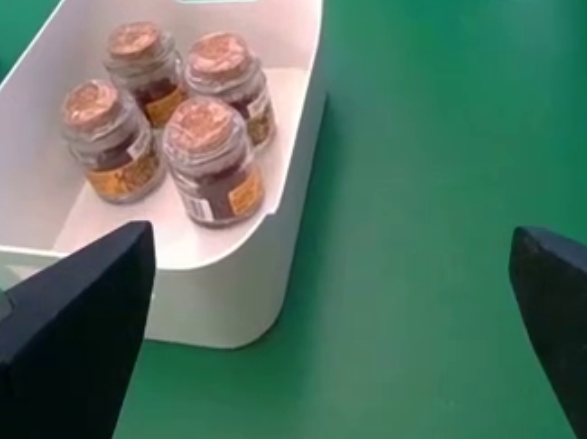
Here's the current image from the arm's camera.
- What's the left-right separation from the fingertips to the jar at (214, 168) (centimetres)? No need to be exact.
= 3 left
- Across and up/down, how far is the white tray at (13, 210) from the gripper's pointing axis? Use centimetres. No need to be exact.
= 13 left, 6 down
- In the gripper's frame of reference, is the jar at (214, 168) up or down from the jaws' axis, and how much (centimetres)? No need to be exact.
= 4 down
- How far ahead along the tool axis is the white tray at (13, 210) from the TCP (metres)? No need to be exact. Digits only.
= 0.15
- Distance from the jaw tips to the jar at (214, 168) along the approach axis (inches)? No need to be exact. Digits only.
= 6
